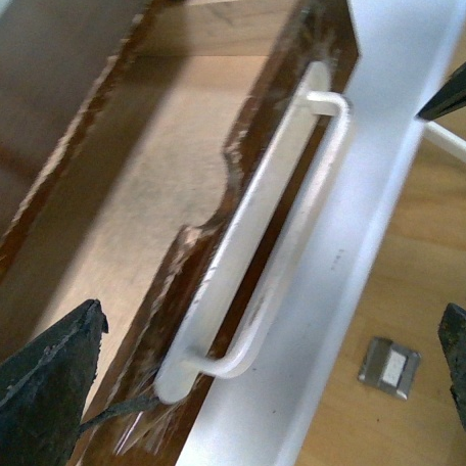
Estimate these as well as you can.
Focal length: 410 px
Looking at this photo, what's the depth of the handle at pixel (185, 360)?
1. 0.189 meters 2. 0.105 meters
1. 0.189 meters
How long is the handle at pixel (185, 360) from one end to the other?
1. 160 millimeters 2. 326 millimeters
1. 160 millimeters
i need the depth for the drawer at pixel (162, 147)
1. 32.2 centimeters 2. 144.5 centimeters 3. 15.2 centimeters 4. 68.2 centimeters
1. 32.2 centimeters
